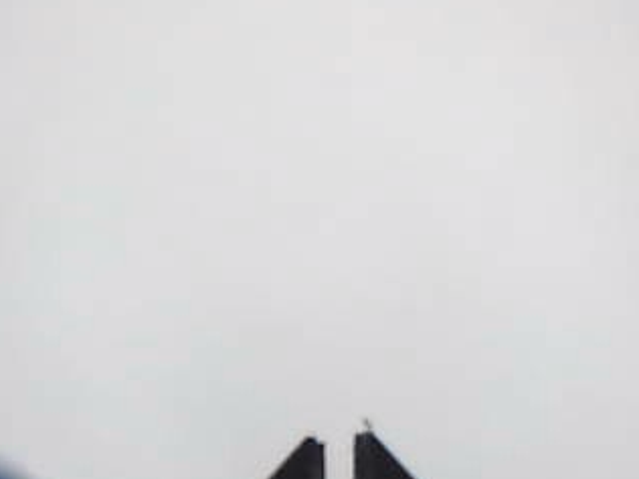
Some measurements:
Now find how far the point at [427, 477] is from the point at [140, 314].
A. 27.5 cm
B. 16.1 cm
Answer: A.
Let me know the depth of the point at [631, 243].
A. 70.3 cm
B. 104.2 cm
C. 47.4 cm
Answer: A.
Tell me the distance from the viewpoint to the point at [243, 75].
A. 256.7 cm
B. 72.4 cm
C. 136.3 cm
D. 483.3 cm
Answer: B.
Give the depth of the point at [168, 87] relative to the camera.
A. 39.8 cm
B. 11.8 cm
C. 73.4 cm
D. 21.6 cm
Answer: C.
I'd like the distance from the camera to the point at [637, 43].
A. 98.6 cm
B. 31.9 cm
C. 46.5 cm
D. 67.7 cm
Answer: D.
